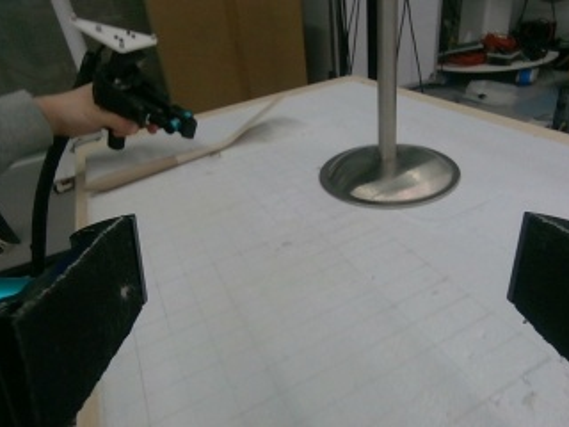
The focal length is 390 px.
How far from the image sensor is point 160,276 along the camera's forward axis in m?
0.318

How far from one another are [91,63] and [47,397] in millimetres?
538

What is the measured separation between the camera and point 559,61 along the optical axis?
113.58 inches

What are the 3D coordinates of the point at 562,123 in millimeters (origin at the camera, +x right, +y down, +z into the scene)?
(1115, -360, 1537)

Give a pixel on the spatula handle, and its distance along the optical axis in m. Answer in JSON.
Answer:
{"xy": [166, 164], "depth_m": 0.504}

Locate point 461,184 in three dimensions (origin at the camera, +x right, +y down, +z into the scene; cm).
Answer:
(17.5, -2.9, 38.2)

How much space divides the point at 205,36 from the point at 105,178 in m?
1.654

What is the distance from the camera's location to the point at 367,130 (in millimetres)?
526

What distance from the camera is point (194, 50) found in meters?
1.926

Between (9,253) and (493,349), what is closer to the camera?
(493,349)

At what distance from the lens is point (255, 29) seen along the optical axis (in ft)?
6.328

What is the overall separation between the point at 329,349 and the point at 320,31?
229.7 centimetres

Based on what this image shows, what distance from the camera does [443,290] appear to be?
10.50 inches

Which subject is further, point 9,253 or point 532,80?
point 532,80

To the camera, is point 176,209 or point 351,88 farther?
point 351,88

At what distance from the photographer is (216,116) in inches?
26.40

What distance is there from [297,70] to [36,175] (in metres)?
1.677

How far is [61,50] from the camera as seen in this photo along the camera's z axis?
2564mm
